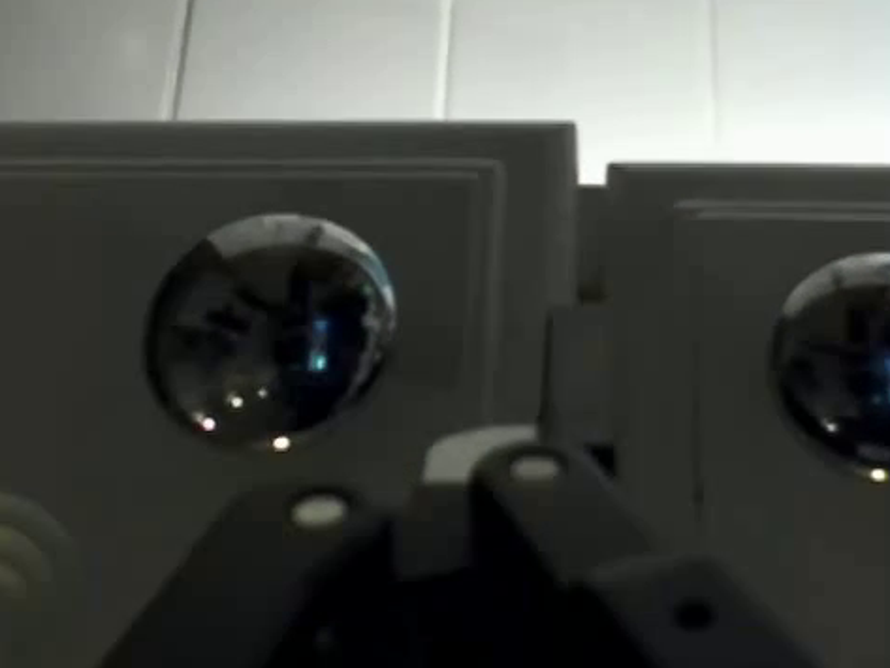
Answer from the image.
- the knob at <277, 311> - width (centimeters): 3.0
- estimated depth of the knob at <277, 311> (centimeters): 17.2
